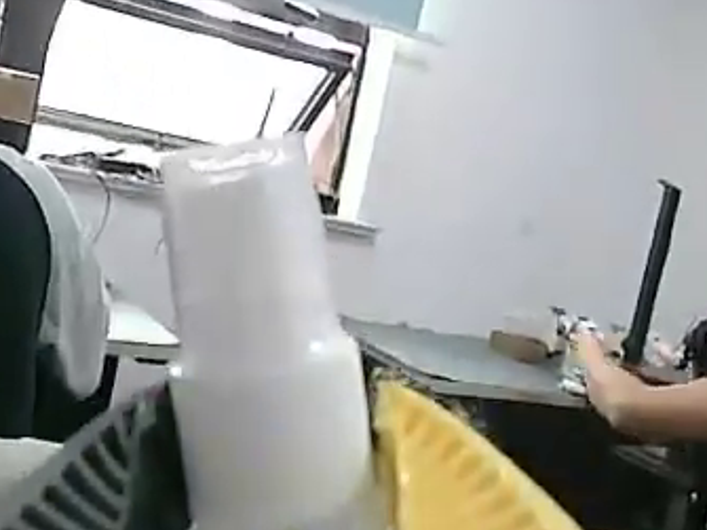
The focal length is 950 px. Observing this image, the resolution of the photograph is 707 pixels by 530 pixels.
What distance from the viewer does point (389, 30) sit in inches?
90.41

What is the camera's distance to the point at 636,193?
9.035 feet

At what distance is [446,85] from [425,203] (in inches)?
12.08

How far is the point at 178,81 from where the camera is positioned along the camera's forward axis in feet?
7.05

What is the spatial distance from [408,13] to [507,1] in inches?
14.41

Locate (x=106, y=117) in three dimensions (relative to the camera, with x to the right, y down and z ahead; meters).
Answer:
(-0.553, -0.330, 2.092)

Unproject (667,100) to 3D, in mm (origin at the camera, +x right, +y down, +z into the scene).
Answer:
(895, -471, 2752)

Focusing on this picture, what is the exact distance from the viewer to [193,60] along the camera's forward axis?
2.15 m

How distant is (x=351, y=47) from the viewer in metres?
2.31

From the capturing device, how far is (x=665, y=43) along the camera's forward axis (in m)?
2.72

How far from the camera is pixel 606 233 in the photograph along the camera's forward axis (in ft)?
8.96

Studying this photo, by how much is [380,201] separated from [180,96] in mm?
573

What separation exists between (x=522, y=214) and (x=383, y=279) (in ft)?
1.47

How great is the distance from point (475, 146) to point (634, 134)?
0.53 m

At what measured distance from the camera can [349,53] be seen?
2321 mm

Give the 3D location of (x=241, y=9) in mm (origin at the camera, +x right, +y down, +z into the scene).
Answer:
(-260, -595, 2179)

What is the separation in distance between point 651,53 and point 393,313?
3.457 ft

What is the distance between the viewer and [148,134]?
212.7 centimetres
